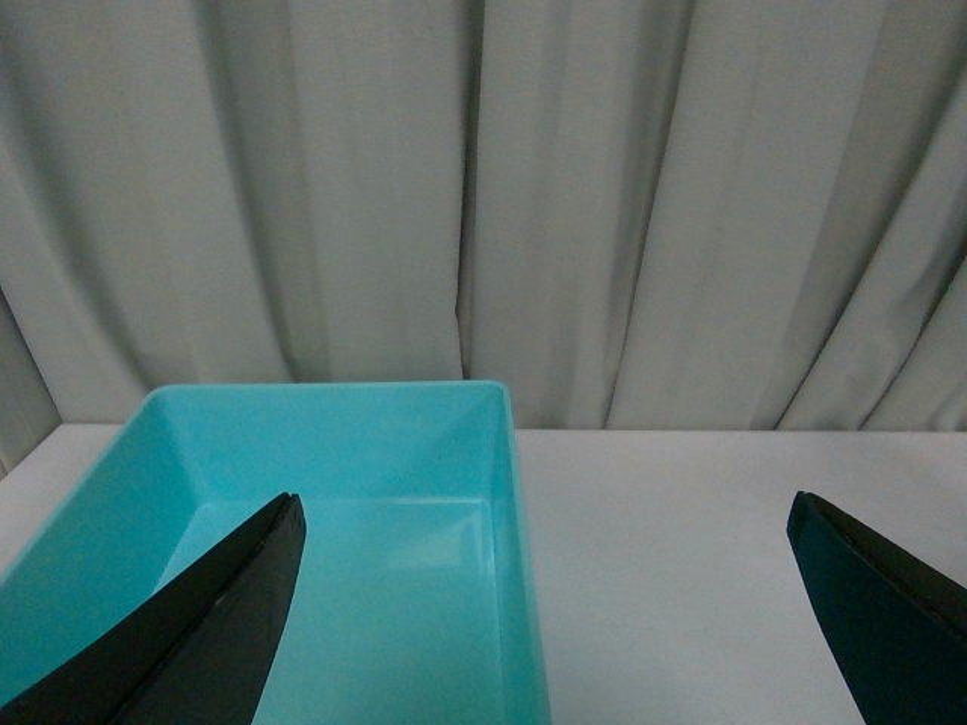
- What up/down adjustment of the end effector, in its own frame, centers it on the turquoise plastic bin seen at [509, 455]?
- Down by 6 in
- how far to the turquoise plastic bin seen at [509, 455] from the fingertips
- Approx. 9 in
